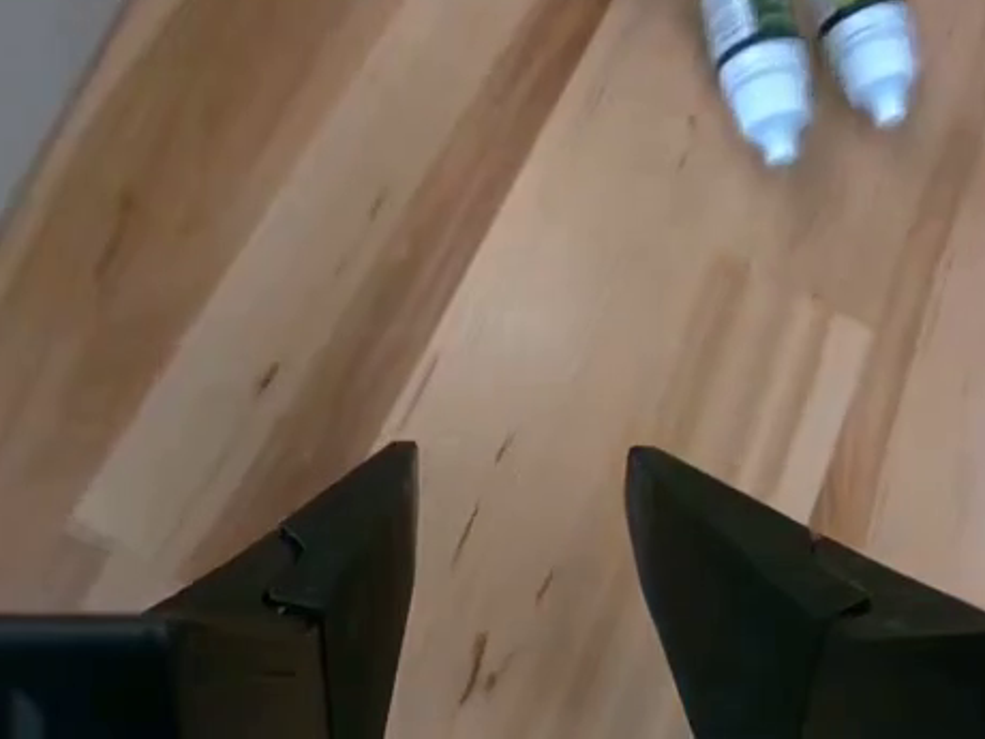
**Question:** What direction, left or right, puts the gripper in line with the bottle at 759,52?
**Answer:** right

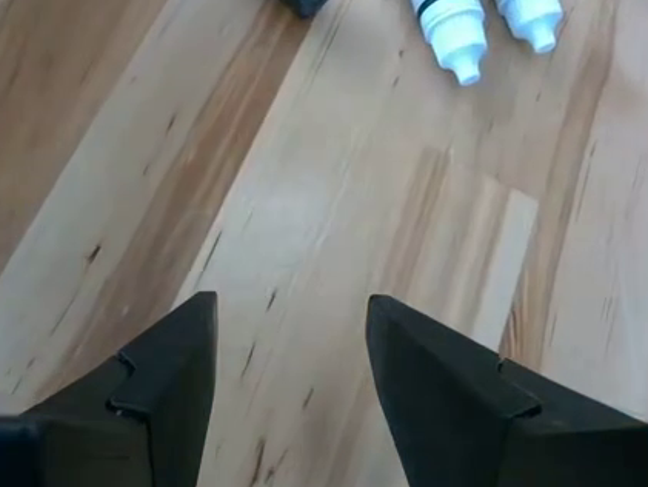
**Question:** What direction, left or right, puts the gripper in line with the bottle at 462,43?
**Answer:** right

